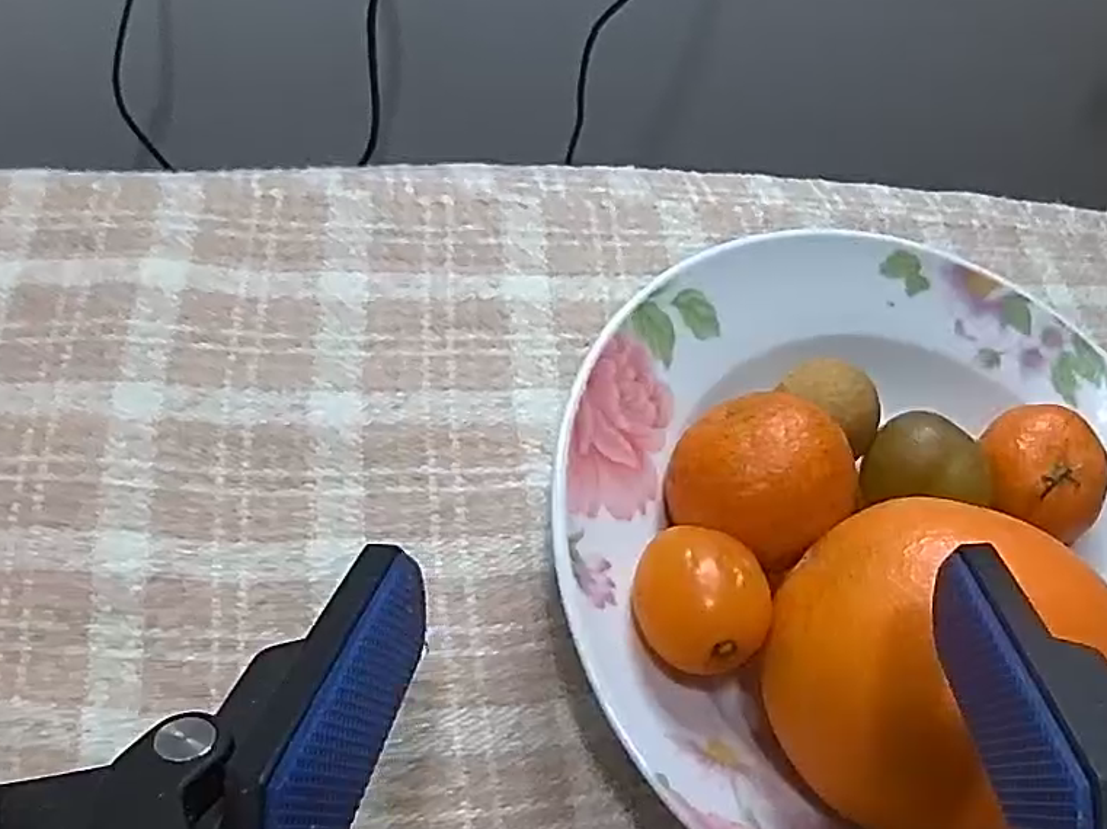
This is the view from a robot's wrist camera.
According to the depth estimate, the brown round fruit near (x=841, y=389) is 20.3 centimeters from the camera.
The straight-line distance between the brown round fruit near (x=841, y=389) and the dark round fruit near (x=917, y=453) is 2.3 centimeters.
